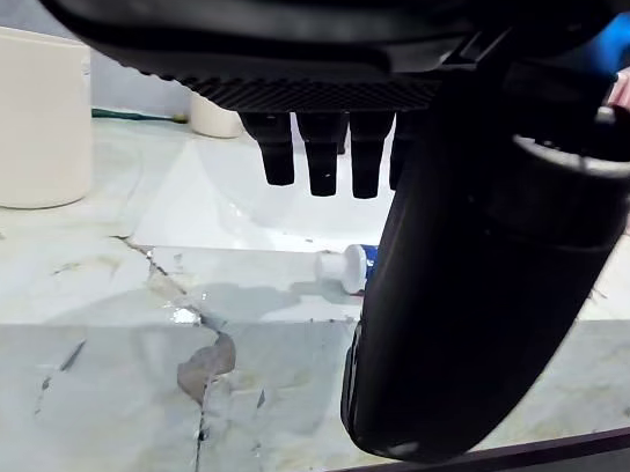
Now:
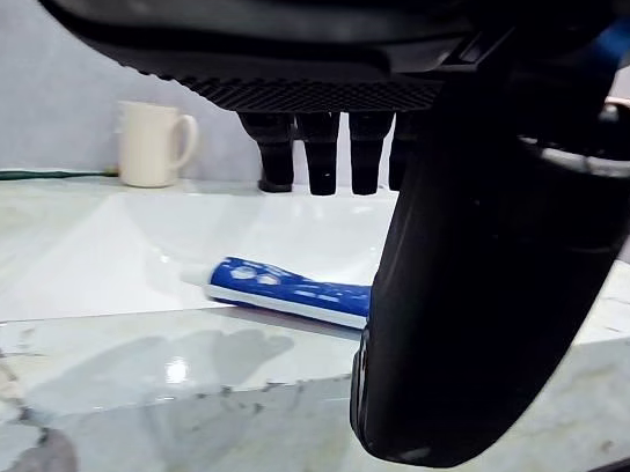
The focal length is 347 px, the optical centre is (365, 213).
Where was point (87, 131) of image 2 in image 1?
hidden
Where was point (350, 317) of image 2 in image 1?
hidden
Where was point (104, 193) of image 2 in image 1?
[180, 139]
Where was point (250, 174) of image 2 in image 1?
hidden
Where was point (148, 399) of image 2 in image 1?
[294, 318]
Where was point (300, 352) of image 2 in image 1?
hidden
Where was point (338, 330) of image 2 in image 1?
hidden
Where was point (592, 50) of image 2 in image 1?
on the gripper
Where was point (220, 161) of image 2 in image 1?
hidden
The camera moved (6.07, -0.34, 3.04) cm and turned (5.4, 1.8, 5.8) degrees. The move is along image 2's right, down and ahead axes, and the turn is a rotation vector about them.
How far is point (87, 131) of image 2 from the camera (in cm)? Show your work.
In image 1: hidden, so can't triangulate
Depth ≈ 51.8 cm
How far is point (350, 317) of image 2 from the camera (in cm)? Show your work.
In image 1: hidden, so can't triangulate
Depth ≈ 22.8 cm
